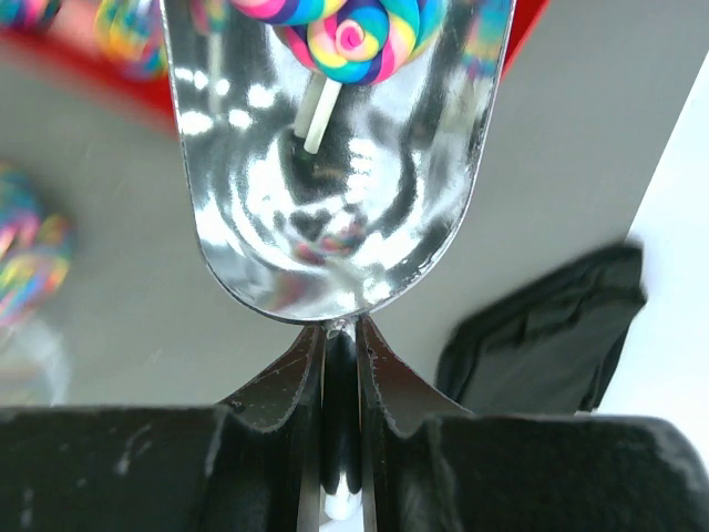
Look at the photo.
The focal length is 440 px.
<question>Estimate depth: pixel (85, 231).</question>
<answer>8.2in</answer>
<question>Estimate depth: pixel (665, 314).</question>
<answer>17.6in</answer>
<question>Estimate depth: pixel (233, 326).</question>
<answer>11.0in</answer>
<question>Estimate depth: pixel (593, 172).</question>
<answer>14.6in</answer>
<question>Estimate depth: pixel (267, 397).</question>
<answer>3.2in</answer>
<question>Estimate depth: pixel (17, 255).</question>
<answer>7.0in</answer>
